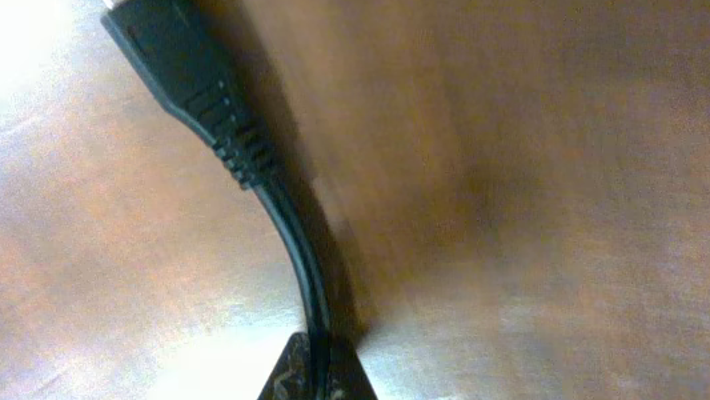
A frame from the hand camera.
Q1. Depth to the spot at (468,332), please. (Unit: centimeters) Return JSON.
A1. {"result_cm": 9.7}

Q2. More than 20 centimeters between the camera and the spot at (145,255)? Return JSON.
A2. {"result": false}

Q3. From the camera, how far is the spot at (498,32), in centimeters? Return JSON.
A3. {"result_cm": 7.9}

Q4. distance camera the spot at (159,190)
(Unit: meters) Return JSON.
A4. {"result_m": 0.092}

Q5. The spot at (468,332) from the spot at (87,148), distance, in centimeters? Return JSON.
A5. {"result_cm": 9.3}

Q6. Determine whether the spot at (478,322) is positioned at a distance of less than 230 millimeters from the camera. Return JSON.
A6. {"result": true}

